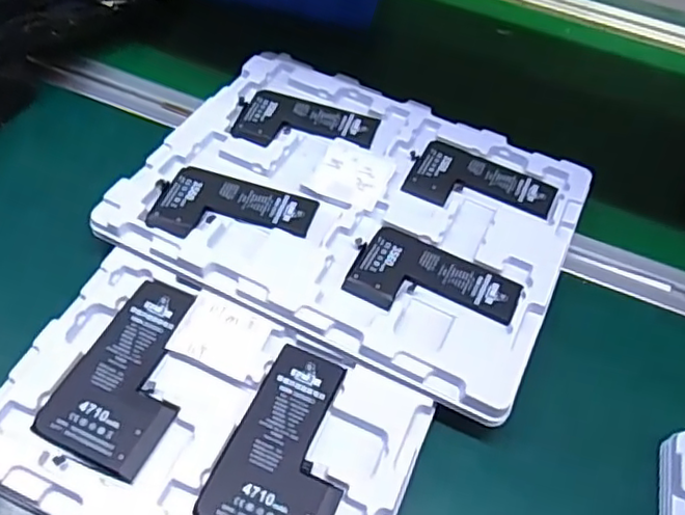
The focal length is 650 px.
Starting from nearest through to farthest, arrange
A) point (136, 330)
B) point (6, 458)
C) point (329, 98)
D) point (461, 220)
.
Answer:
1. point (6, 458)
2. point (136, 330)
3. point (461, 220)
4. point (329, 98)

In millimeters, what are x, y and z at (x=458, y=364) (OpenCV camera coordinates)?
(65, 60, 364)

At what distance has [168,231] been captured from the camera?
1.327 feet

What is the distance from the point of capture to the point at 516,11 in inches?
26.70

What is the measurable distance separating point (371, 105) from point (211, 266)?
7.56 inches

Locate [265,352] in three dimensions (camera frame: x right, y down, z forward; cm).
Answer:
(-4.5, 5.5, 37.6)

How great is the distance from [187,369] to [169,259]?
7.1 centimetres

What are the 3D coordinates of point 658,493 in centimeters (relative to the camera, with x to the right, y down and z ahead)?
(17.8, 13.3, 36.6)

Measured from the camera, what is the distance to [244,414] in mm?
354

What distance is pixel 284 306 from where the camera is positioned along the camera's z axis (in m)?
0.38

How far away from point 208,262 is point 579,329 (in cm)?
24.2

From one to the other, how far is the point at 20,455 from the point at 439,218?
0.919 feet

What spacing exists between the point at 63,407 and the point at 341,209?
0.20m

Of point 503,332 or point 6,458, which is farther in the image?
point 503,332

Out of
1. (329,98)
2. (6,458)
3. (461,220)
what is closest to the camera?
(6,458)

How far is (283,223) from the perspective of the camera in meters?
0.42

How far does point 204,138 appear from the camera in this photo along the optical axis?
461 millimetres

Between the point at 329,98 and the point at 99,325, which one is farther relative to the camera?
the point at 329,98

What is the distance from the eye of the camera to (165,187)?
42.9 cm

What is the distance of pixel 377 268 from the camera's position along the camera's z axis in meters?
0.40

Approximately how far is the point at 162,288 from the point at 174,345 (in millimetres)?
44

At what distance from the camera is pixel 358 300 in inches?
15.25

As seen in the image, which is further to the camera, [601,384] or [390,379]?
[601,384]
